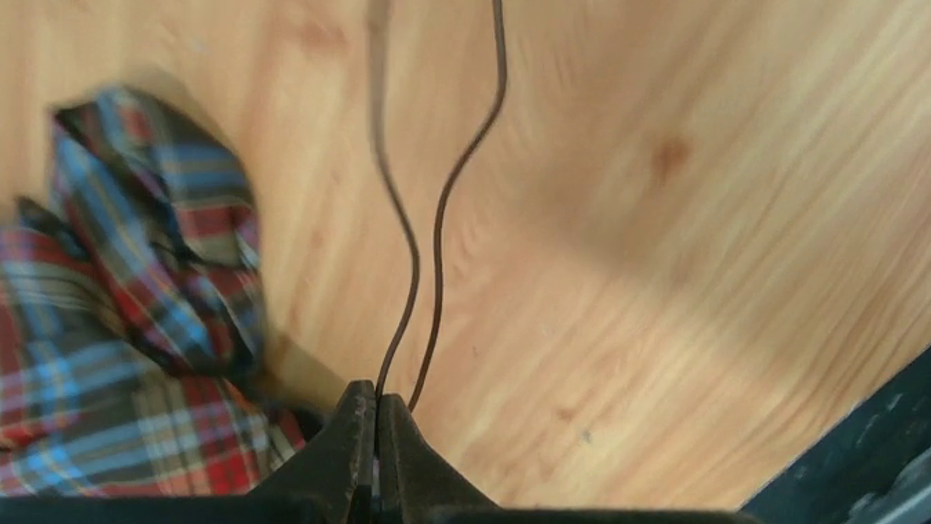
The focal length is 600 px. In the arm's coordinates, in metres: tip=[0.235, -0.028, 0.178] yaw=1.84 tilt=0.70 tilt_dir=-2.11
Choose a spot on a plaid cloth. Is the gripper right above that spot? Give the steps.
Plaid cloth: at (79, 315)
Spot straight below the gripper: (553, 254)
Error right in the image ≈ -0.214 m
Error up in the image ≈ -0.041 m
Image right, in the arm's axes = (cos(yaw), sin(yaw)) = (cos(1.84), sin(1.84)) = (-0.266, 0.964)
Image up, in the arm's axes = (-sin(yaw), cos(yaw)) = (-0.964, -0.266)
Move = error right × image right + error up × image up = -0.214 × (-0.266, 0.964) + (-0.041) × (-0.964, -0.266) = (0.096, -0.195) m
Goal = tip + move = (0.235, -0.028) + (0.096, -0.195) = (0.331, -0.223) m
Length of the move = √(0.096² + (-0.195)²) = 0.217 m
Lined up (within 0.02 m)? 0.217 ≥ 0.02, so no
